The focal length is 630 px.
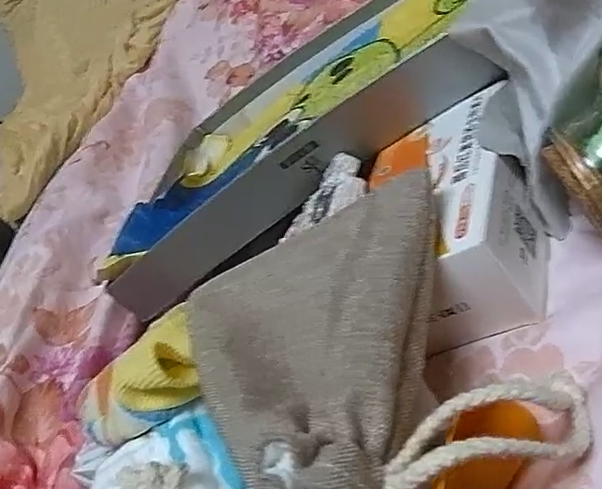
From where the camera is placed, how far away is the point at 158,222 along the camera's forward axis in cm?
48.7

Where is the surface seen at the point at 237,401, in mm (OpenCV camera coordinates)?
(-21, 49, 198)

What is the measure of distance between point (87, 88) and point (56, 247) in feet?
1.367

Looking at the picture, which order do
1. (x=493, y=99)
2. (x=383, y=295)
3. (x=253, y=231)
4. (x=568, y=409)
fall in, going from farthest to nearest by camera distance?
(x=253, y=231) → (x=493, y=99) → (x=383, y=295) → (x=568, y=409)

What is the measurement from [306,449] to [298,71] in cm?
45.9

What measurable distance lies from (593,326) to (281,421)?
10.8 cm

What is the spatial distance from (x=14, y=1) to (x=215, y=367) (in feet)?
3.737

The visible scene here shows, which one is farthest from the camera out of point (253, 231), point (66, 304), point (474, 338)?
point (66, 304)

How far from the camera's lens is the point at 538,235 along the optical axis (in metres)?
0.241

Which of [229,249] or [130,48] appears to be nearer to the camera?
[229,249]

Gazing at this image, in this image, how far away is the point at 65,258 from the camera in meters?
0.513

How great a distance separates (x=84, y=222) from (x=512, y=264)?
1.420ft

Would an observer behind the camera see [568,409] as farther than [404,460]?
Yes

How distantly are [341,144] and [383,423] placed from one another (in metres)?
0.199

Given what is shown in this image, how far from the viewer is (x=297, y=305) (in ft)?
0.720

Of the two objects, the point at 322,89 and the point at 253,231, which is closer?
the point at 253,231

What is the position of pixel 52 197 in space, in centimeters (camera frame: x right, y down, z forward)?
(-24.2, -5.6, 58.4)

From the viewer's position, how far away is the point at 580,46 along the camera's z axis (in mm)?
215

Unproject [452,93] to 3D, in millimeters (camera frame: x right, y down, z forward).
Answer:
(72, -78, 308)

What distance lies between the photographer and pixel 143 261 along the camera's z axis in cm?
38.7

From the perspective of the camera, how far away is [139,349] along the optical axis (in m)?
0.241

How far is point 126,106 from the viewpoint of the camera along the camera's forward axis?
0.747 metres

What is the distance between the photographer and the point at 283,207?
1.174 feet
